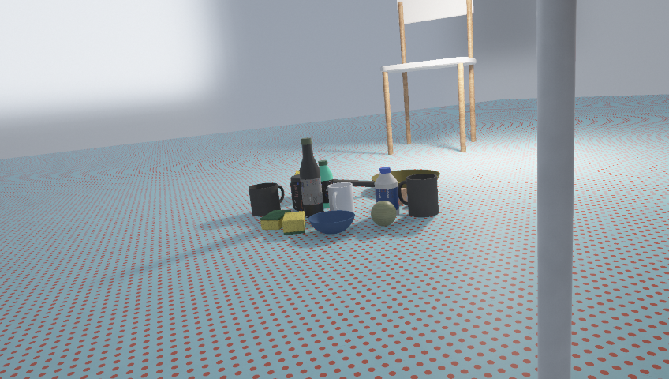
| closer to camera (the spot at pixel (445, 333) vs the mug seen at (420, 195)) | The spot at pixel (445, 333). |
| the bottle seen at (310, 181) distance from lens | 4.3 ft. |
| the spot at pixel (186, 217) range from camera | 4.8 ft. |
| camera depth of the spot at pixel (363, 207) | 4.6 ft. |
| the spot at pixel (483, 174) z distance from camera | 5.6 ft. |
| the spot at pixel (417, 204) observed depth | 4.0 ft. |
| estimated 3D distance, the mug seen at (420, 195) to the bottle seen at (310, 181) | 1.0 ft. |
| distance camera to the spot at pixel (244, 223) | 4.4 ft. |
